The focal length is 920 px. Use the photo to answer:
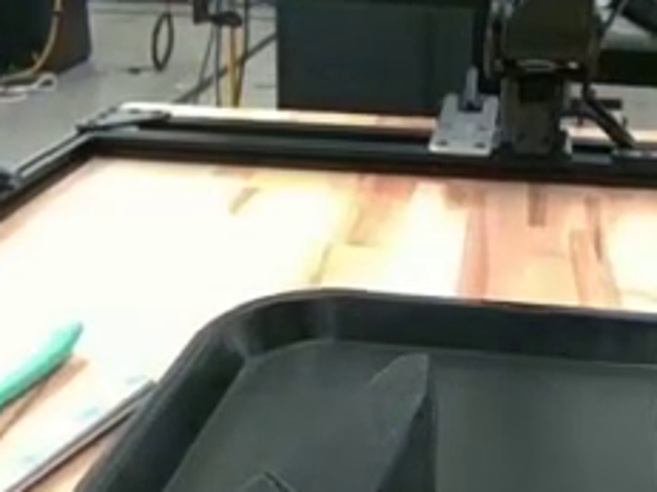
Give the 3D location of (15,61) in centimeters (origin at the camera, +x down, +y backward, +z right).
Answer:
(-78.4, -411.6, -129.8)

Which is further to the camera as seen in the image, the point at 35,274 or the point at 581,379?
the point at 35,274

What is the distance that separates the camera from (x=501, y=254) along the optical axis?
614 millimetres

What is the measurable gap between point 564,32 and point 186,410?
0.42 metres

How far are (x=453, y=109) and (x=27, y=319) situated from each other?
0.44 meters

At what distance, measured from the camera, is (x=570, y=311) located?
0.49 meters

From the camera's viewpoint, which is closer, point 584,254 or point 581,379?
point 581,379

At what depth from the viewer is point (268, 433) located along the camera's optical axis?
0.43 m

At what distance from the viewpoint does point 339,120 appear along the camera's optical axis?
850 millimetres

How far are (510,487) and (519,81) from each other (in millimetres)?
417

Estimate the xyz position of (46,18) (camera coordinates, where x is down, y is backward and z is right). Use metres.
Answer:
(-0.978, -4.153, -1.184)

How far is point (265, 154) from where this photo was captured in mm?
786

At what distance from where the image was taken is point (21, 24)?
4.08m

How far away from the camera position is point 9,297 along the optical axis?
56.9 centimetres

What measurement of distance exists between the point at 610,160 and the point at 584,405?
0.35 meters

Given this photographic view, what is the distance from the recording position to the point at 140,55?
4.50 m

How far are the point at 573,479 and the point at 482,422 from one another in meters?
0.06

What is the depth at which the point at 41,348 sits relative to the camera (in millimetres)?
486

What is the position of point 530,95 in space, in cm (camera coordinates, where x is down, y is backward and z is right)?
(-12.2, -72.8, 16.4)

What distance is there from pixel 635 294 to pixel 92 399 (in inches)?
12.61
